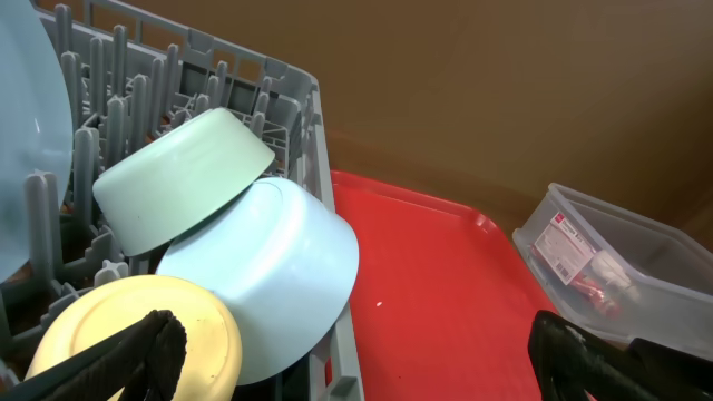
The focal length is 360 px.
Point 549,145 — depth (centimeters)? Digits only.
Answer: 68.2
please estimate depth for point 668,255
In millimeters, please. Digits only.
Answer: 606
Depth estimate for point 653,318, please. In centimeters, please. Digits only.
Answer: 43.1
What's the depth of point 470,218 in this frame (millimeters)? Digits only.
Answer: 544
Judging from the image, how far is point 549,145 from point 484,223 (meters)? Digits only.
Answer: 0.265
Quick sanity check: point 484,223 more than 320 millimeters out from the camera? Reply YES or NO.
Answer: YES
